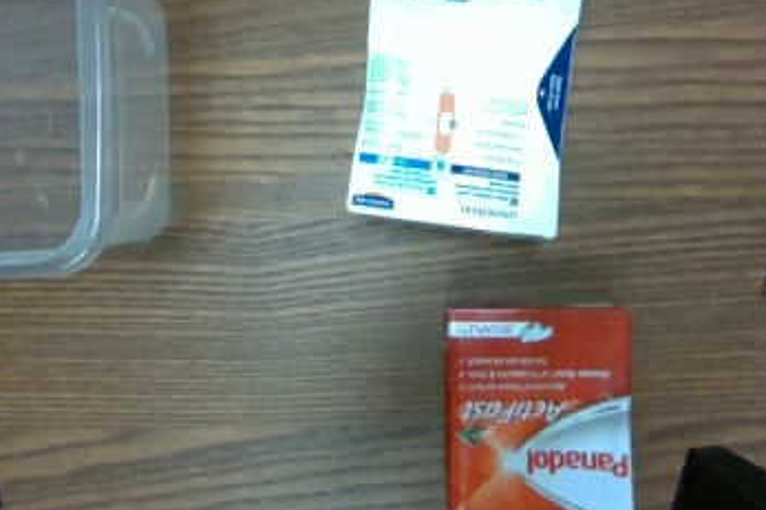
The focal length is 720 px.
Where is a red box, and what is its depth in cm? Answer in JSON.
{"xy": [539, 358], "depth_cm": 27.5}
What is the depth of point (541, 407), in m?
0.274
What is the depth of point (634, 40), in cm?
30.0
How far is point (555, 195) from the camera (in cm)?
27.0
